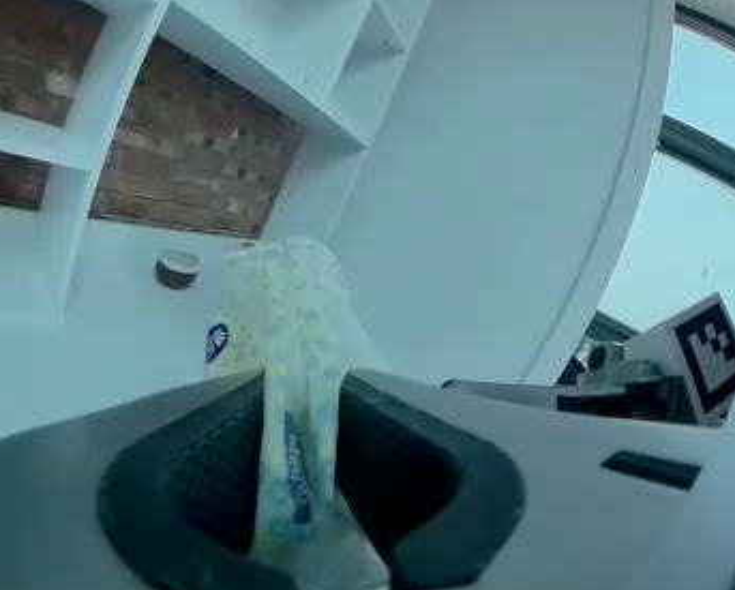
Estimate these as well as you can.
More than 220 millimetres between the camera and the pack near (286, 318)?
No.

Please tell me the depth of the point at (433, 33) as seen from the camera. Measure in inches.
40.2 inches.

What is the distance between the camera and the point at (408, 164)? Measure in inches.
44.1 inches.

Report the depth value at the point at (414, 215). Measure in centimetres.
114.1 centimetres.

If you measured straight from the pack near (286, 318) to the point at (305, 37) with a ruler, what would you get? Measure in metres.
0.803 metres.

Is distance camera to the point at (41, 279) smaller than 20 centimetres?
No.

